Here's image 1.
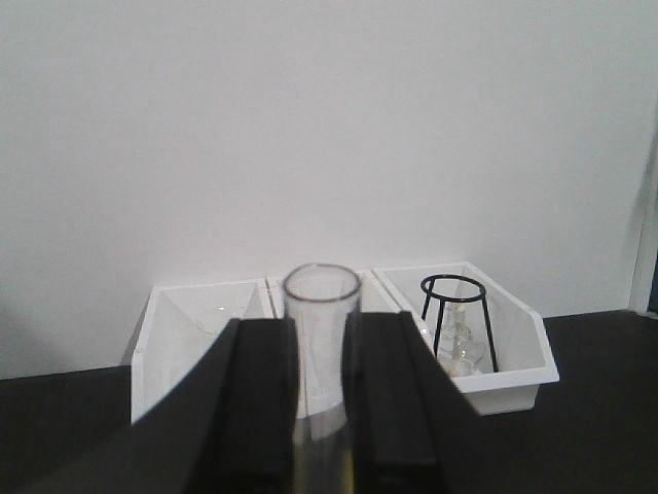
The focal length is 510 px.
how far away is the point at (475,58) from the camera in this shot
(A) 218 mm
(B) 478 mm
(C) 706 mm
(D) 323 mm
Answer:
(C)
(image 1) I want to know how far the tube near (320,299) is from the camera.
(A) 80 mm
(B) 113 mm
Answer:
(B)
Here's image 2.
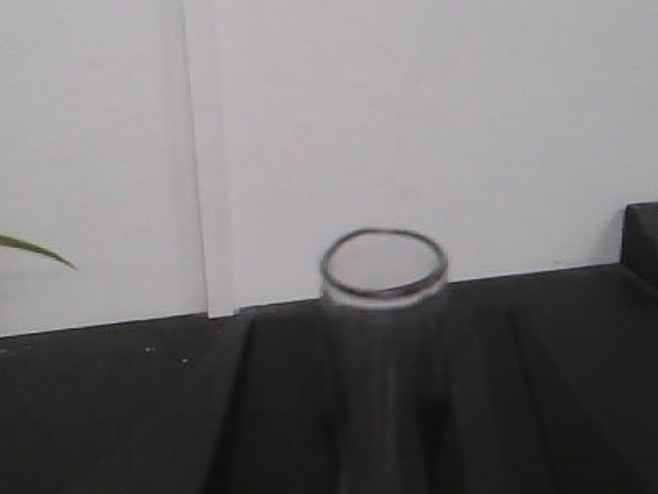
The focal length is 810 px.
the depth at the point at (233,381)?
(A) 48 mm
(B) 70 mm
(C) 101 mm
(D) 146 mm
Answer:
(C)
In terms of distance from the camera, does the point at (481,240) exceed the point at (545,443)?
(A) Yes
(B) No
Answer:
(A)
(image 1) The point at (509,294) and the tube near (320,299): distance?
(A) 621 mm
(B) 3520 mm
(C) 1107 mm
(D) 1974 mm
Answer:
(A)
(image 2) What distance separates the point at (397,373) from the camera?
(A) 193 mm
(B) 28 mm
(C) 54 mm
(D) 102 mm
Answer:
(D)
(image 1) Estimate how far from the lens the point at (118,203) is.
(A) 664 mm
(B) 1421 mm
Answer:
(A)
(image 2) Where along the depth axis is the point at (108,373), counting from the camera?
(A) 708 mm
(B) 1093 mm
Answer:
(A)
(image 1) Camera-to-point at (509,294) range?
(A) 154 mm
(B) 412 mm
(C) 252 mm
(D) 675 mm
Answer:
(D)
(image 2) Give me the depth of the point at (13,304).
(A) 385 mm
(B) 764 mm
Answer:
(B)
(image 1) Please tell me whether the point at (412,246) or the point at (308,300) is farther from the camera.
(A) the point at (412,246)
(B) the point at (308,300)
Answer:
(A)
